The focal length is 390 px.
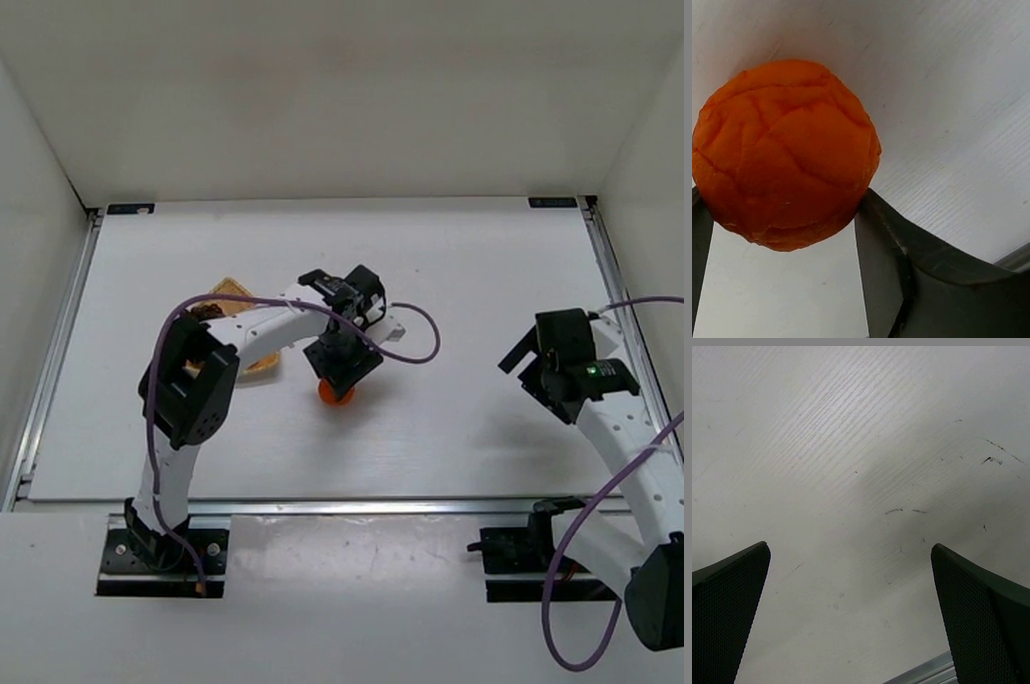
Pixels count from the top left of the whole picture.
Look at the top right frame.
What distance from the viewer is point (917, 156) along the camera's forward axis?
0.20 meters

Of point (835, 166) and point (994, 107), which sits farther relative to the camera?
point (994, 107)

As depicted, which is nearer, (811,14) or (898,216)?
(898,216)

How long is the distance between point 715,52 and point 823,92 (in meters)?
0.05

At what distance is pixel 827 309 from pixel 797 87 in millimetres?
220

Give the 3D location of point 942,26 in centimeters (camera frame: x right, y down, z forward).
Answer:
(3.0, -5.4, 15.0)

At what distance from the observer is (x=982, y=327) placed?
0.179ft

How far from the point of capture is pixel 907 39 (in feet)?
0.49

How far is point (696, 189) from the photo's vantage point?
130 mm

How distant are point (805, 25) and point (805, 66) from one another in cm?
1.9

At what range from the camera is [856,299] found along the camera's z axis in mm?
293

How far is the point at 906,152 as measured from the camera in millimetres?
193

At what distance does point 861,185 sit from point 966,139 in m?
0.09

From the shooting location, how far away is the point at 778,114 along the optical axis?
115mm

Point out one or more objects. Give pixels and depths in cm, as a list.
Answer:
- white table [963, 29]: 15.2 cm

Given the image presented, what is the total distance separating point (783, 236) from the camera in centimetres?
12.7

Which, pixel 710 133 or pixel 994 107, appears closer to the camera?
pixel 710 133

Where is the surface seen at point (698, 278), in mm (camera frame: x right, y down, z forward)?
(-52, 36, 120)
